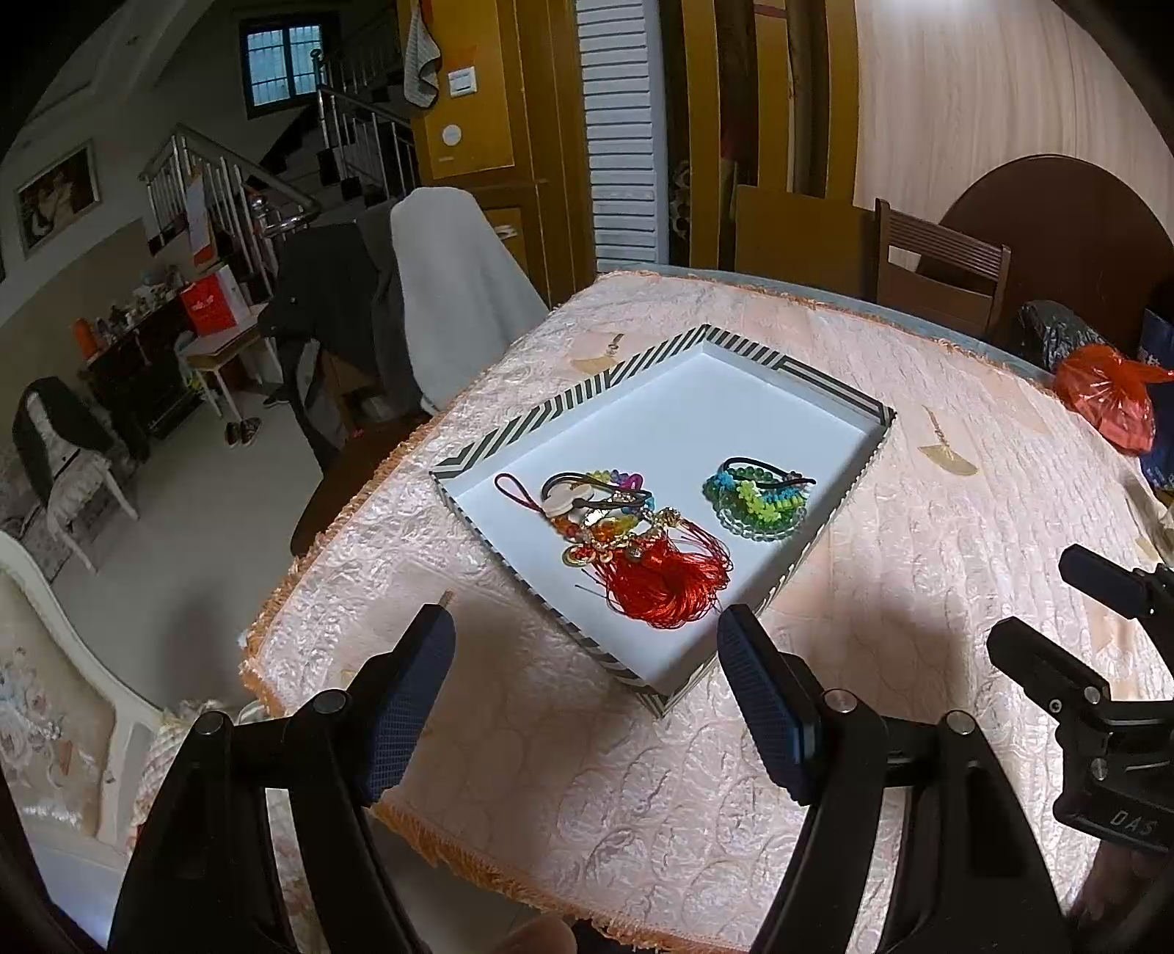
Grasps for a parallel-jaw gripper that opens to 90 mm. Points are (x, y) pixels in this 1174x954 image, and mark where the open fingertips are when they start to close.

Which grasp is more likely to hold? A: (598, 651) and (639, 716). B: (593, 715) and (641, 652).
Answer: B

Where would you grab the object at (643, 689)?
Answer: [[567, 672], [597, 628]]

